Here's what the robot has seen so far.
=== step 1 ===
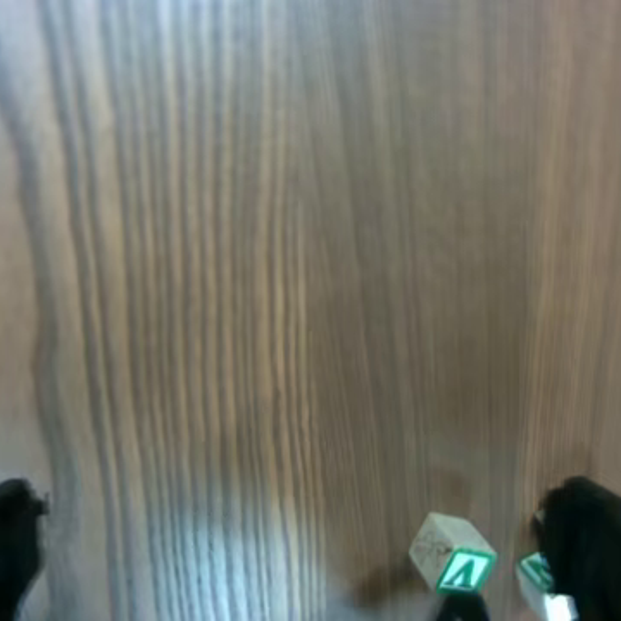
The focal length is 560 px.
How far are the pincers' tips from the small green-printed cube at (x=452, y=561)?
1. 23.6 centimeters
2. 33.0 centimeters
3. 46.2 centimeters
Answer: 1
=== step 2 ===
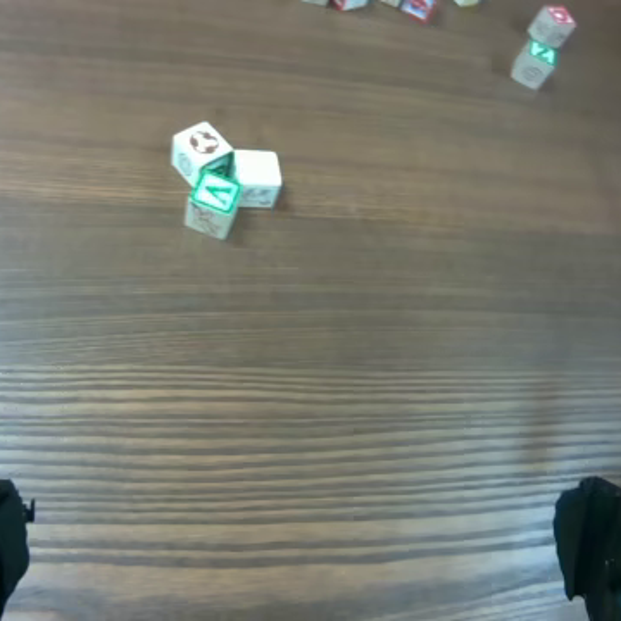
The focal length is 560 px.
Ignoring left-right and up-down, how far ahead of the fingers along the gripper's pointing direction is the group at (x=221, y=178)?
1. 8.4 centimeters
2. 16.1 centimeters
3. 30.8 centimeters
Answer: 3
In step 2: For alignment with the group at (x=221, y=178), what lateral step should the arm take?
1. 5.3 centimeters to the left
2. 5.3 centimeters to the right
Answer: 1
